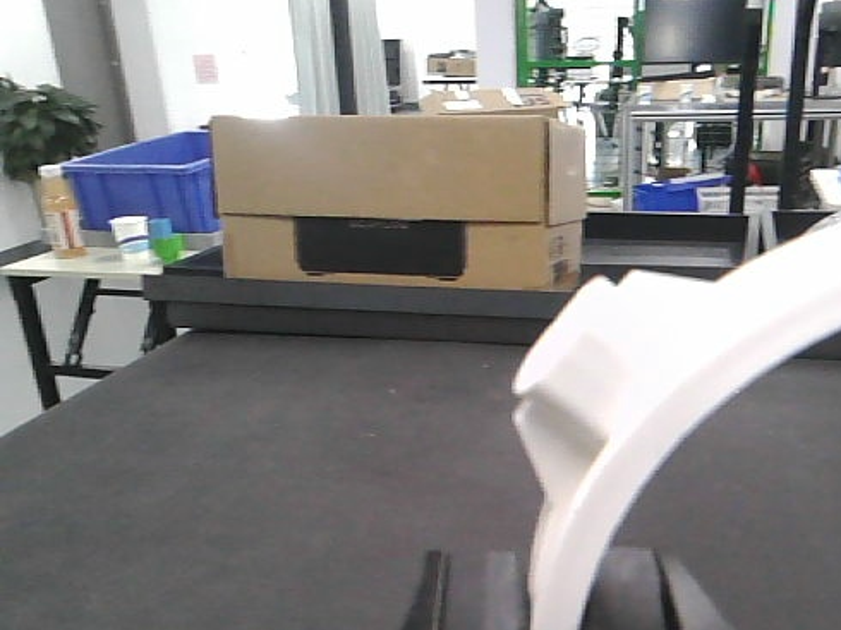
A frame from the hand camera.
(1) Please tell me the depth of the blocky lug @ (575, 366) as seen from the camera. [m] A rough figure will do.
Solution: 0.09 metres
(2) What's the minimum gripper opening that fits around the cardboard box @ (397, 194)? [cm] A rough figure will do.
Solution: 21 centimetres
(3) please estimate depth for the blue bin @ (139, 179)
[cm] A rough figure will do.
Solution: 172 centimetres
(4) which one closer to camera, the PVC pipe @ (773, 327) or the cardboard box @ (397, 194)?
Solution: the PVC pipe
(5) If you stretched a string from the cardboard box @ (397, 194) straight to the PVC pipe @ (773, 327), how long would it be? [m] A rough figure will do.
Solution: 1.05 metres
